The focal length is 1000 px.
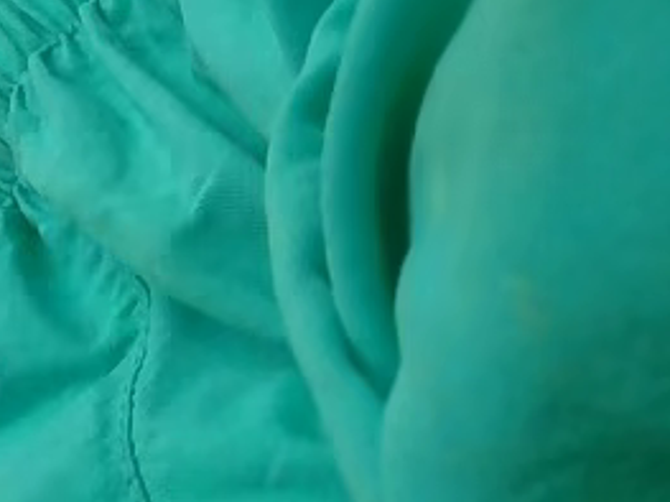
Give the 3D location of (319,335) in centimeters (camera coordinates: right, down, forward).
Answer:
(-0.1, 0.6, 7.4)

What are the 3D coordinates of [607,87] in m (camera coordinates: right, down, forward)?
(0.016, -0.009, 0.057)

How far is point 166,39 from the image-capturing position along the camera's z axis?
0.433 ft

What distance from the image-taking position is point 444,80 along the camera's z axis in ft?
0.217

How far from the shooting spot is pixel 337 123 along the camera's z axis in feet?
0.234

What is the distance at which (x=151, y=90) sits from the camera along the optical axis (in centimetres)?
12.6

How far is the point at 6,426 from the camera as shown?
5.11 inches

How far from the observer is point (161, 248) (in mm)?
114

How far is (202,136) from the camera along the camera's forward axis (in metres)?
0.117

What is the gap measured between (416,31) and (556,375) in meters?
0.027

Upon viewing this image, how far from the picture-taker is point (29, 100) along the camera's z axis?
0.140 m

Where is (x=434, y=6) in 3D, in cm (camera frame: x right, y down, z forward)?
(0.7, -1.6, 6.9)

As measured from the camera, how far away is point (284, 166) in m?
0.084
